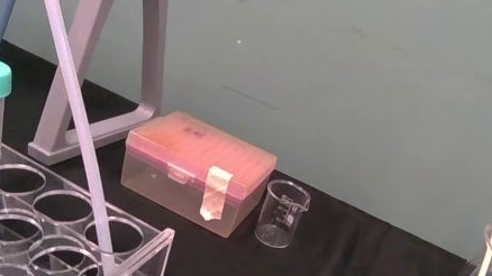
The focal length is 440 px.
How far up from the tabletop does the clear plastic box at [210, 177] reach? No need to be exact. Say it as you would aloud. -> five centimetres
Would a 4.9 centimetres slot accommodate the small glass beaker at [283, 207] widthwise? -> yes
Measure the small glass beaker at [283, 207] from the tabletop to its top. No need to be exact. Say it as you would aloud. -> four centimetres
